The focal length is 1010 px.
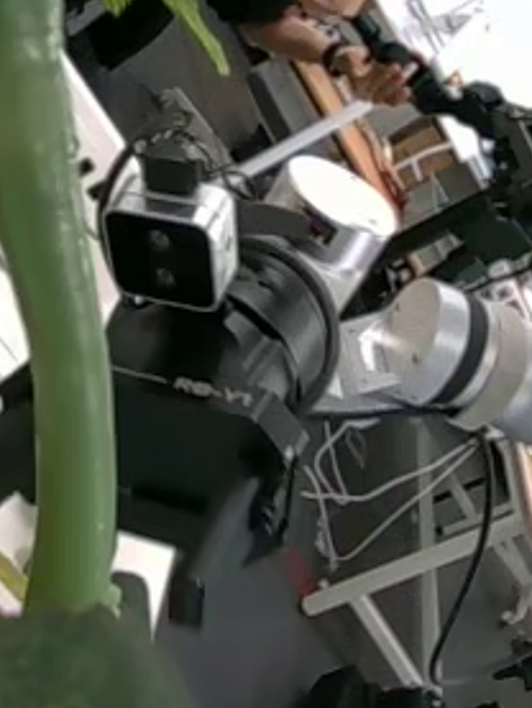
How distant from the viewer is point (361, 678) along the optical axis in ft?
8.761

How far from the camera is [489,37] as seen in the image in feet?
9.097

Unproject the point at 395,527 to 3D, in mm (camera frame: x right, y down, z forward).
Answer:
(443, 595, 3585)

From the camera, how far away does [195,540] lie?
341 mm

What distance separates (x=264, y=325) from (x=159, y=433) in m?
0.069

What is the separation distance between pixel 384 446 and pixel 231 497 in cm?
361.2

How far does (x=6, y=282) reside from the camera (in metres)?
0.796

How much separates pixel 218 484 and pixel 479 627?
3851 millimetres

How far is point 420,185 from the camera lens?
3337 mm

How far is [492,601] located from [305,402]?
13.229 feet

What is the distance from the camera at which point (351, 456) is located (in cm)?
368.4

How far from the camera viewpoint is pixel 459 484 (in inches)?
165.56

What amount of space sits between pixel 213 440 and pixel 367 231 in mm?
168

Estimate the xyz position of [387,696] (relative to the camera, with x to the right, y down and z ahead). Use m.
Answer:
(0.298, 0.845, 2.600)

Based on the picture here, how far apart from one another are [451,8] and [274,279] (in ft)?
8.490

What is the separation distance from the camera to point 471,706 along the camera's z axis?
3589 mm

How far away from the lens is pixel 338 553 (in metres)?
3.264

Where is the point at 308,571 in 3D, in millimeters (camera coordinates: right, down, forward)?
(121, 636, 3055)
